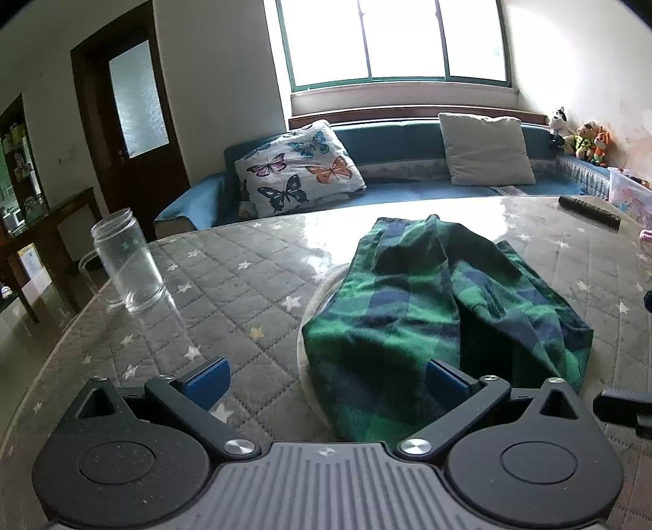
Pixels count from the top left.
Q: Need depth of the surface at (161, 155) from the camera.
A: 2.01 meters.
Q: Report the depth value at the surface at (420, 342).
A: 0.21 meters.
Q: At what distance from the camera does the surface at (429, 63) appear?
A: 2.03 meters.
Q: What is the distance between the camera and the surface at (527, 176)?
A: 1.54 meters.
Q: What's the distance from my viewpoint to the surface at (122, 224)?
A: 0.36 meters.
